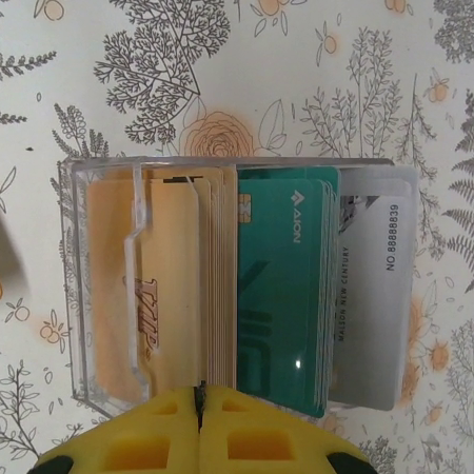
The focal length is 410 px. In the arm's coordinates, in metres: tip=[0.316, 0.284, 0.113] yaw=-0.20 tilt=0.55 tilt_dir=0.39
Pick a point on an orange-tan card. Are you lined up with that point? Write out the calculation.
Orange-tan card: pixel (170, 274)
Where the gripper would land: (105, 320)
Offset right in the picture ≈ 0.018 m
Offset up in the picture ≈ 0.020 m
Picture right, in the arm's axes = (cos(yaw), sin(yaw)) = (cos(-0.20), sin(-0.20)) = (0.980, -0.199)
Picture up, in the arm's axes = (-sin(yaw), cos(yaw)) = (0.199, 0.980)
Move = offset right * picture right + offset up * picture up = 0.018 * (0.980, -0.199) + 0.020 * (0.199, 0.980) = (0.022, 0.016) m
Goal = tip + move = (0.316, 0.284) + (0.022, 0.016) = (0.338, 0.300) m
Distance to move = sqrt(0.022^2 + 0.016^2) = 0.027 m
Lined up (within 0.02 m)? 0.027 >= 0.02, so no
